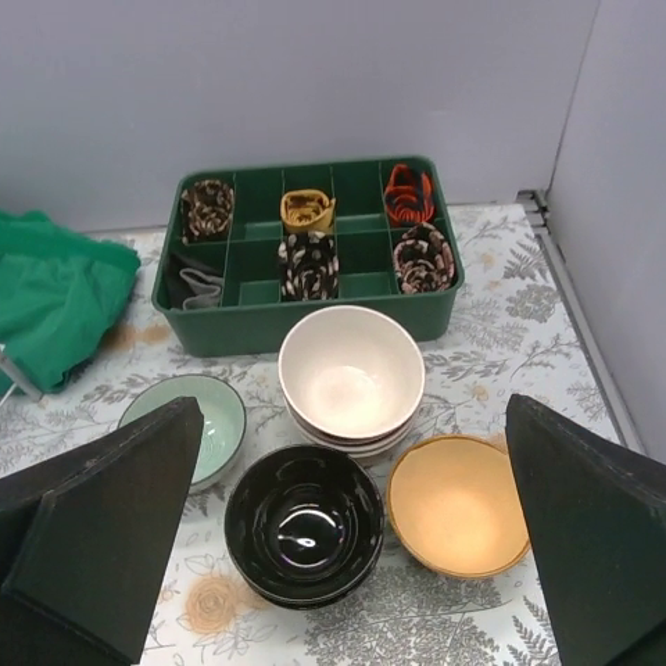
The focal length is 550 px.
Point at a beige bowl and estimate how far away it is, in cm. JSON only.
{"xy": [454, 500], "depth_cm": 45.8}
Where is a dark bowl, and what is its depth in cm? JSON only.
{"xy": [305, 509], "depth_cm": 43.1}
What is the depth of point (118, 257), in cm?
63.1
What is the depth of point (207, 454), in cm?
49.7
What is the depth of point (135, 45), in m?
0.57
